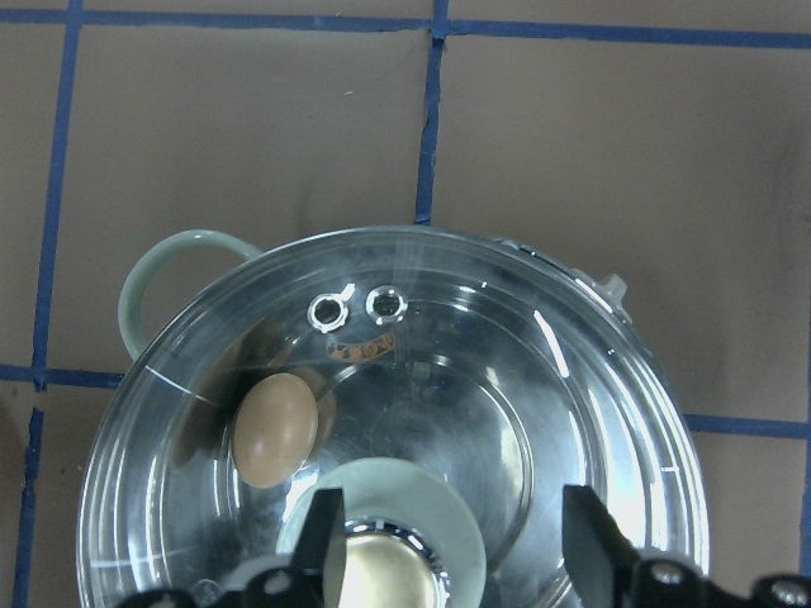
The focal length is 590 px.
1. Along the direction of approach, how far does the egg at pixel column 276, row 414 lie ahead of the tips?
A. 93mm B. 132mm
B
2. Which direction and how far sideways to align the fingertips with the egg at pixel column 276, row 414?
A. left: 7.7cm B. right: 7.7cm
A
